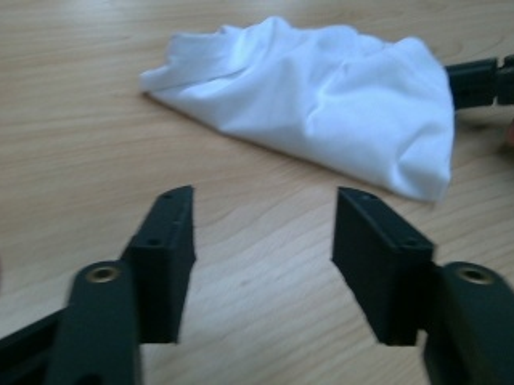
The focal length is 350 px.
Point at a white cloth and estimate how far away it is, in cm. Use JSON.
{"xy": [334, 95], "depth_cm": 19.0}
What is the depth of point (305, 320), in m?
0.145
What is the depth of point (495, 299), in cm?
6.0
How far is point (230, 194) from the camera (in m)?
0.176
